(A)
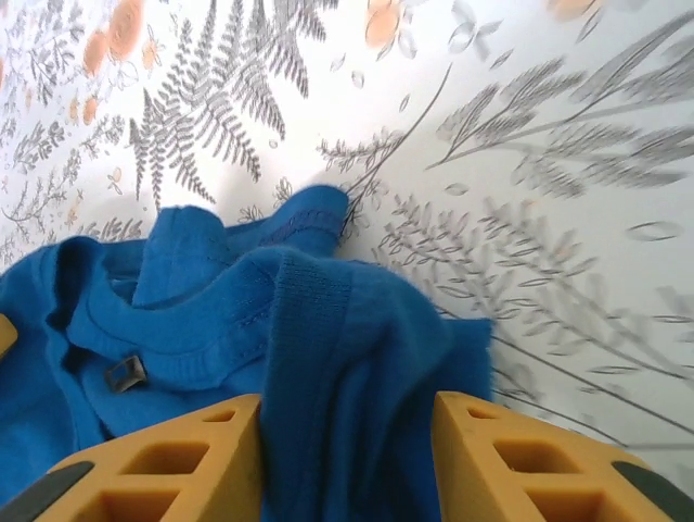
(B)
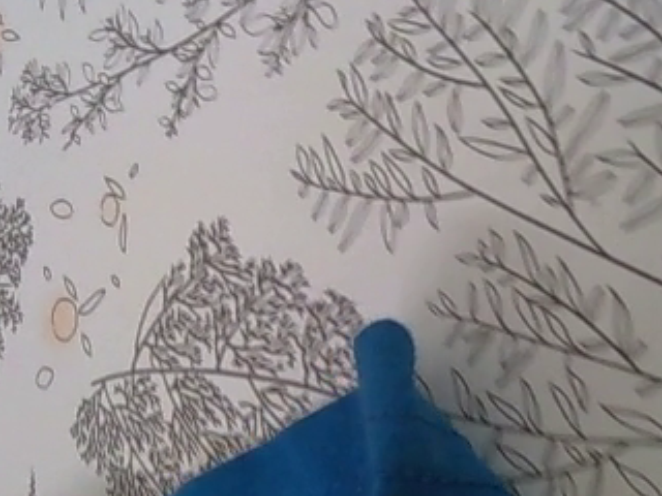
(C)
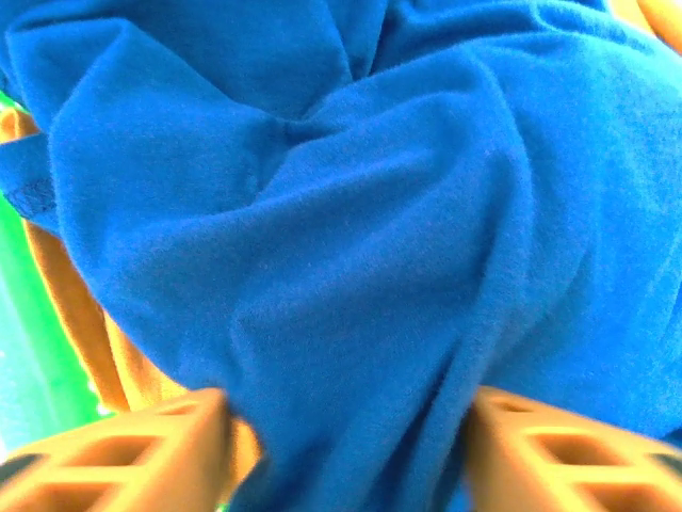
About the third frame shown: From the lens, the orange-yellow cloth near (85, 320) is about 5 inches away.
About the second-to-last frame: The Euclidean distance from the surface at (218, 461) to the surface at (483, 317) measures 2 inches.
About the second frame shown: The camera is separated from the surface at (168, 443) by 6 inches.
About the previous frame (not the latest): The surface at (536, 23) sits 4 inches from the camera.
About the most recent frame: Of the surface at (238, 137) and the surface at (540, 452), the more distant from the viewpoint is the surface at (238, 137).
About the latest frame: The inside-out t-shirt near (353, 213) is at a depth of 3 inches.
